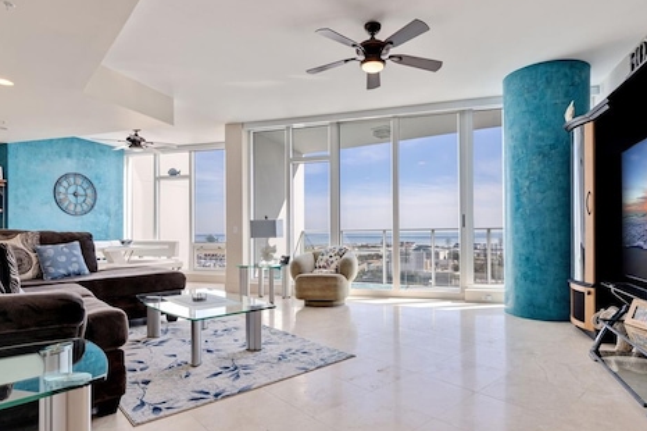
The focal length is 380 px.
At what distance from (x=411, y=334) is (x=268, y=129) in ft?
15.1

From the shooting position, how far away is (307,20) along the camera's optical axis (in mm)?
3385

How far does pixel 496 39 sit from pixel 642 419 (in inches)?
129

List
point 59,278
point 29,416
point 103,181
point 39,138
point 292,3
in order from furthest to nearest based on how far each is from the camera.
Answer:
point 103,181, point 39,138, point 59,278, point 292,3, point 29,416

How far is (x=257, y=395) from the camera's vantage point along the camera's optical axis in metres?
2.36

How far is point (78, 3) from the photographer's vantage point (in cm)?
268

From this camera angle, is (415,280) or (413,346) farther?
(415,280)

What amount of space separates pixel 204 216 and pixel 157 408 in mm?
6189

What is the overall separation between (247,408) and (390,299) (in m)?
3.70

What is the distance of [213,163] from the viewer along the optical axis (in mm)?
8157

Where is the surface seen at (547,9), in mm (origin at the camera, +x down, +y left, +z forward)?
(-1695, -1861, 3122)

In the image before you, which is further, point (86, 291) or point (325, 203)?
point (325, 203)

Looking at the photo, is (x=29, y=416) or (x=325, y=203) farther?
(x=325, y=203)

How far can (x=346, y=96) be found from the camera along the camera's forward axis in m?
5.32

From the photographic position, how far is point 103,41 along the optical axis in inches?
126

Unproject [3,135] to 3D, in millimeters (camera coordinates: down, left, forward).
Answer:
(-1224, 4972, 6371)

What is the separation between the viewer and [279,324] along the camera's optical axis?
4.21m

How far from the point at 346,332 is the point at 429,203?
9.17 ft

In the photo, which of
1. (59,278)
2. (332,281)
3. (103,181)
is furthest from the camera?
(103,181)

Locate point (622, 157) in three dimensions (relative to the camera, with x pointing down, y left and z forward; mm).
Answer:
(-490, -2573, 3139)

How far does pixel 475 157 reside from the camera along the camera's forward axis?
5504 millimetres

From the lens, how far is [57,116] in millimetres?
5220

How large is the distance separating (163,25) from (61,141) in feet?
17.9
